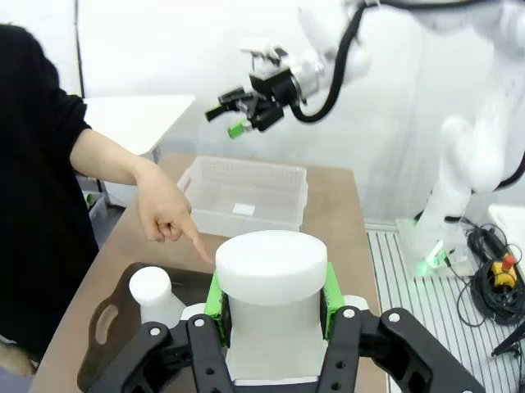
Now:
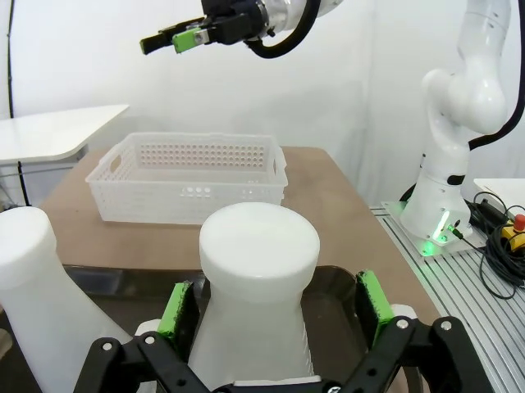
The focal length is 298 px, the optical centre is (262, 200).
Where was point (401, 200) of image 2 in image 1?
[415, 219]
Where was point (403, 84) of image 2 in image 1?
[447, 99]
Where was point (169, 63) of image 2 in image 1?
[232, 61]
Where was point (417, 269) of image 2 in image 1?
[404, 285]
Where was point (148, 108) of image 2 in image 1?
[211, 99]
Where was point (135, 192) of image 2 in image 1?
[201, 216]
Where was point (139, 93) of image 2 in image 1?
[204, 86]
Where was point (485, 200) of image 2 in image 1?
[492, 229]
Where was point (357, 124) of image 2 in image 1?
[400, 131]
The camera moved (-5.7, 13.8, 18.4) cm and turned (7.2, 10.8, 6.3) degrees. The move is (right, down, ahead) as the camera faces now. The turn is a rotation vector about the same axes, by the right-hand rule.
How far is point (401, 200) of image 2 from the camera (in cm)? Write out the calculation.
Same point in image 1: (415, 219)
Lens distortion: too large to triangulate
Depth by eye ≈ 78.8 cm
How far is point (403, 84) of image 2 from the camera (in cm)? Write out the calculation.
Same point in image 1: (447, 99)
Lens distortion: too large to triangulate
Depth by eye ≈ 125.9 cm
